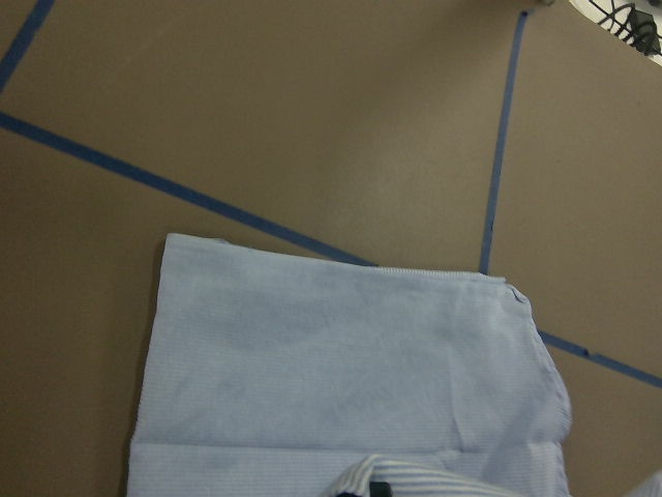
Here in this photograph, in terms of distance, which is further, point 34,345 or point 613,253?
point 613,253

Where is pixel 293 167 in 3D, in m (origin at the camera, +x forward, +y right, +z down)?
(0.384, -0.031, -0.067)

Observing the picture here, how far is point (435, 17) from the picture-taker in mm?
481

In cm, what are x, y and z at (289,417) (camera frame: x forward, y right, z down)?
(33.2, -2.9, 11.5)

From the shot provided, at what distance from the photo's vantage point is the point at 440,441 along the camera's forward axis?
0.368 meters

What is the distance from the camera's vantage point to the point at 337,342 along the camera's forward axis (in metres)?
0.357

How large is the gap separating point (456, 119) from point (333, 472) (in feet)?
1.076

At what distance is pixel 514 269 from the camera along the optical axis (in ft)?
1.449

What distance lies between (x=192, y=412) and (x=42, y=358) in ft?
0.317

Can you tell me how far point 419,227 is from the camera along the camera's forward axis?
415 millimetres

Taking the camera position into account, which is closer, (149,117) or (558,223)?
(149,117)

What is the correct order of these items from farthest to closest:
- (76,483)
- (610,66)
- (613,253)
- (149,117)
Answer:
(610,66)
(613,253)
(149,117)
(76,483)

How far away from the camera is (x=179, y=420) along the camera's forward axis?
0.307 m

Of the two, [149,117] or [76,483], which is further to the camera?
[149,117]

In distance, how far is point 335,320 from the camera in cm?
36.0

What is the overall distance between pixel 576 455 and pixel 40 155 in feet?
1.580

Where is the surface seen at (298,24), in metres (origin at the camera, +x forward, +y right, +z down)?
(0.419, -0.029, -0.198)

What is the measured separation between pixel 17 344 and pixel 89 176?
0.116m

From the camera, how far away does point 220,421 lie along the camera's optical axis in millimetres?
316

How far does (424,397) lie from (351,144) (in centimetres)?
21.4

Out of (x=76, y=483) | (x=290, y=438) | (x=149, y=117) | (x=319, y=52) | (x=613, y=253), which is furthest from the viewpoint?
(x=613, y=253)

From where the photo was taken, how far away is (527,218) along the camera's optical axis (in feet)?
1.515

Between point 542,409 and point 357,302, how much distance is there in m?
0.189
